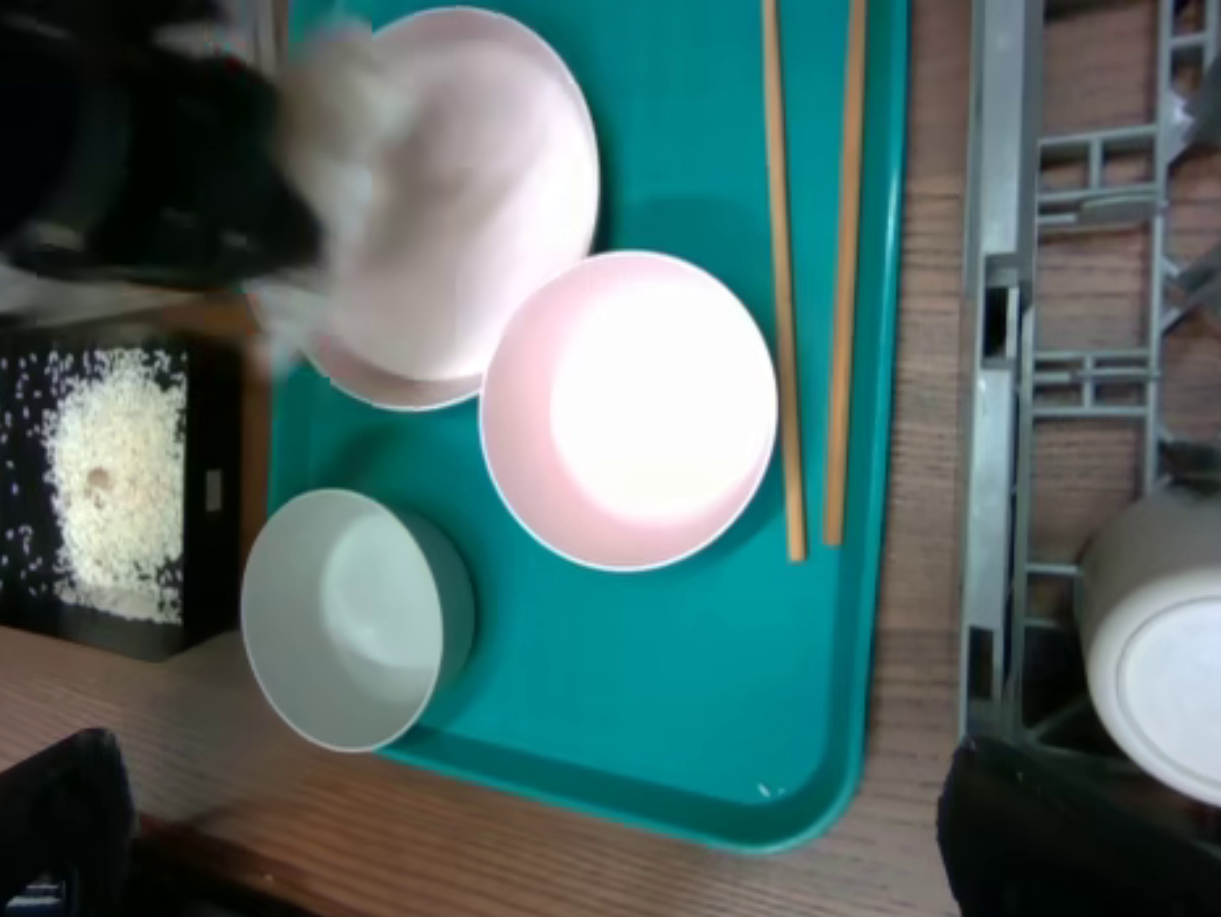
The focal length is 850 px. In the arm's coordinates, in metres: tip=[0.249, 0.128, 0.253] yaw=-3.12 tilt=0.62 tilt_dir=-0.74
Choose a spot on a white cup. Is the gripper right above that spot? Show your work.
White cup: at (1209, 687)
Going straight down, the gripper lands at: (843, 551)
Error right in the image ≈ 0.091 m
Error up in the image ≈ -0.015 m
Image right, in the arm's axes = (cos(yaw), sin(yaw)) = (cos(-3.12), sin(-3.12)) = (-1.000, -0.022)
Image up, in the arm's axes = (-sin(yaw), cos(yaw)) = (0.022, -1.000)
Move = error right · image right + error up · image up = 0.091 · (-1.000, -0.022) + (-0.015) · (0.022, -1.000) = (-0.091, 0.013) m
New position = tip + move = (0.249, 0.128) + (-0.091, 0.013) = (0.158, 0.141) m
Length of the move = √((-0.091)² + 0.013²) = 0.092 m
Lined up (within 0.02 m)? 0.092 ≥ 0.02, so no
